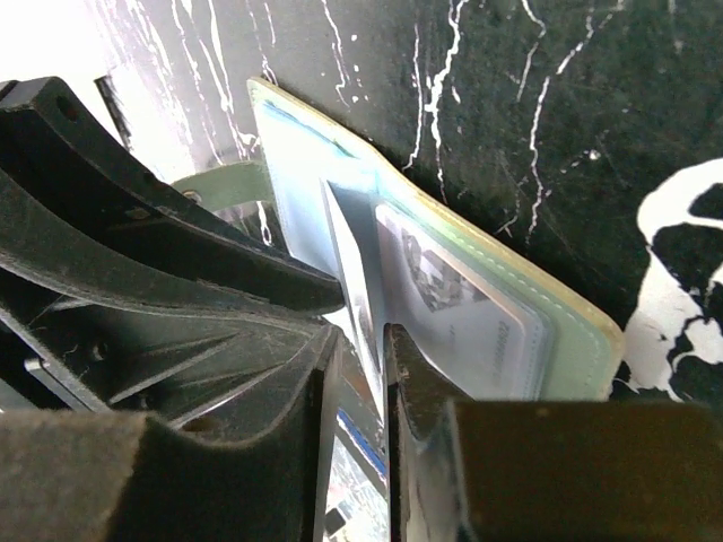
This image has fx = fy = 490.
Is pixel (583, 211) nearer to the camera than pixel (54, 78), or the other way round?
pixel (583, 211)
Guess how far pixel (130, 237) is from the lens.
roughly 6.5 inches
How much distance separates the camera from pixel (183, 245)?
roughly 6.7 inches
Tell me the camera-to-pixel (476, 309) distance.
roughly 4.6 inches
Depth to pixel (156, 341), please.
roughly 6.3 inches
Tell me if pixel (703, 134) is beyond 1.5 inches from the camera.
yes
